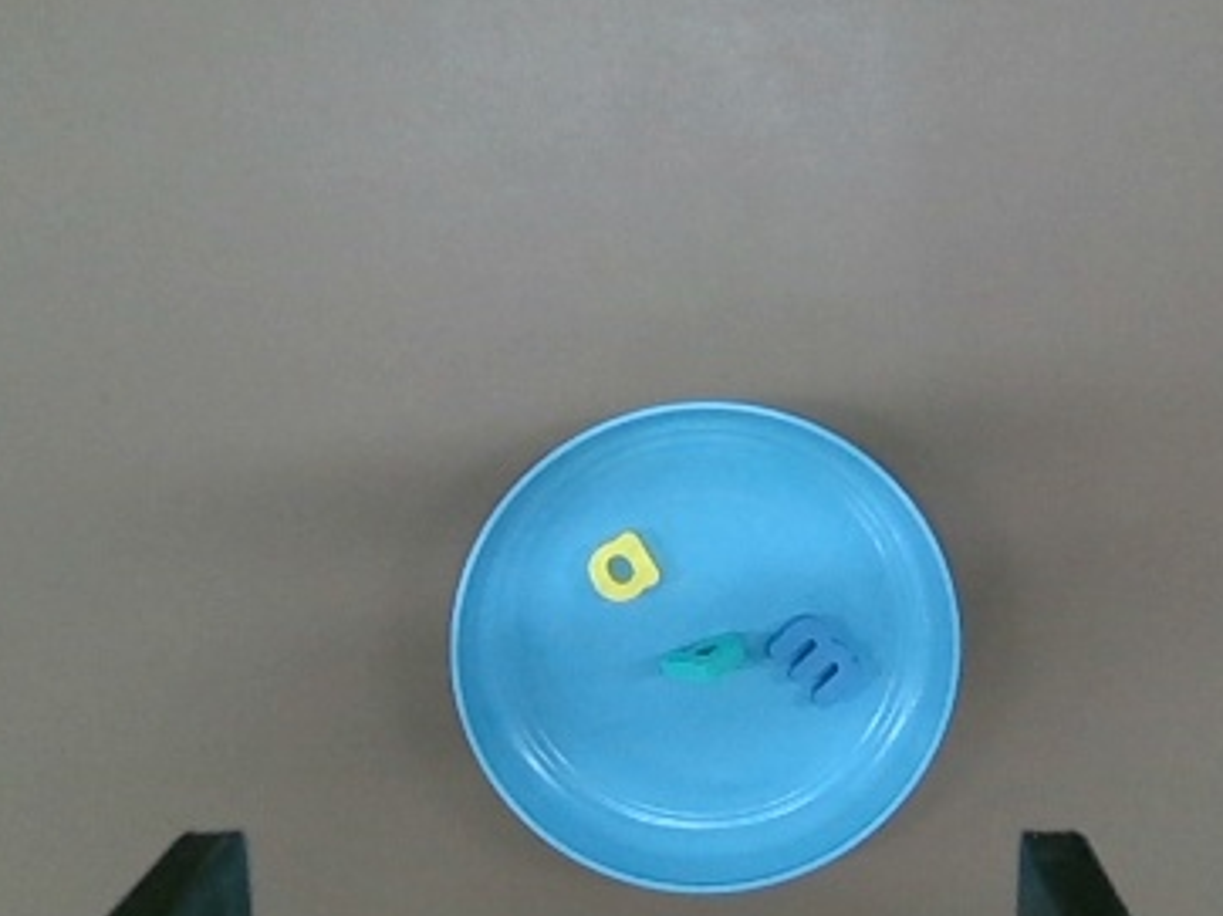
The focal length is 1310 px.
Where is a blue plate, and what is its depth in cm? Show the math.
Position in the image: (684, 782)
Edge pixels: (454, 647), (957, 647)
Size in the image = 957 - 454 = 503 px
Physical size ~ 19.6 cm
Distance from the camera = focal length * physical size / size in the image = 1310 * 19.6 / 503 = 51.0 cm
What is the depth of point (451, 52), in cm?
50.5
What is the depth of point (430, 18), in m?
0.504
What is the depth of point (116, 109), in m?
0.503
